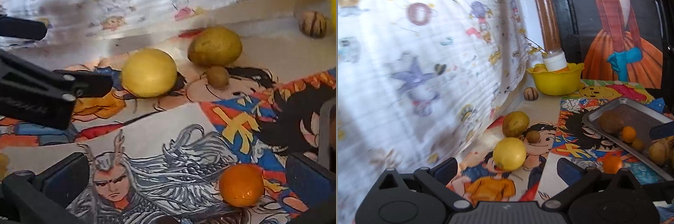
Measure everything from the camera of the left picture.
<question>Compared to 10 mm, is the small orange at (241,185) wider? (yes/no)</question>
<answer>yes</answer>
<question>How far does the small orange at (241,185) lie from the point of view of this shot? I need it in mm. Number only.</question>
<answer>210</answer>
